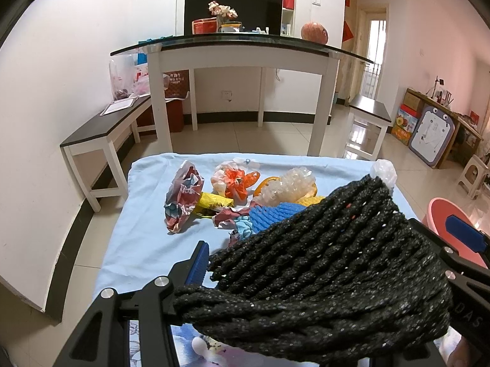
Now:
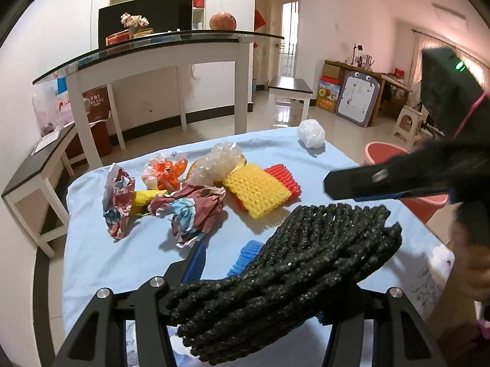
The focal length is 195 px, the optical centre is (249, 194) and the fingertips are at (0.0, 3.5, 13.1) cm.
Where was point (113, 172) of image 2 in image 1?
[184, 168]
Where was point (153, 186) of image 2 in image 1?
[220, 191]
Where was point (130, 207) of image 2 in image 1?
[193, 208]
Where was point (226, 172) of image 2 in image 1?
[296, 198]
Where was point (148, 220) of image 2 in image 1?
[207, 223]
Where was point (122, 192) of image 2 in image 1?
[189, 192]
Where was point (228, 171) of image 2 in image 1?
[298, 197]
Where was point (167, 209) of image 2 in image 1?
[231, 225]
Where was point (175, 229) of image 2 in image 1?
[232, 243]
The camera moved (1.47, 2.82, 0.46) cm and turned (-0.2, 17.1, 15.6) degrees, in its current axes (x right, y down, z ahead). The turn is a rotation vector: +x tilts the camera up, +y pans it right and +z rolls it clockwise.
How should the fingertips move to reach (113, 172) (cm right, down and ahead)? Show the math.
Match in image 1: (184, 168)
Lens distortion: too large to triangulate
Depth by eye ≈ 21.0 cm
Right of the camera ≈ -17.9 cm
Down from the camera ≈ -2.9 cm
From the fingertips = (right, down, depth) - fingertips = (-17.9, -2.9, 21.0) - (0.0, 3.5, 13.1) = (-17.9, -6.4, 7.9) cm
Between the fingers? no
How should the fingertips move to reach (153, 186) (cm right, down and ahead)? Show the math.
Match in image 1: (220, 191)
Lens distortion: small
With the camera's turn undone = (220, 191) rotated by (0.2, -17.1, -15.6) degrees = (157, 207)
Shift in y = 207 - 186 = 21 px
Pixels from centre = 207 - 194 = 13 px
Depth = (focal length · move down - pixels from centre · move ahead) / shift = (195 · 2.82 - 13 · 0.46) / 21 = (549.9 - 5.98) / 21 = 543.92 / 21 = 25.9 cm
Right of the camera ≈ -14.1 cm
Down from the camera ≈ -1.2 cm
From the fingertips = (right, down, depth) - fingertips = (-14.1, -1.2, 25.9) - (0.0, 3.5, 13.1) = (-14.1, -4.7, 12.8) cm
Between the fingers? no
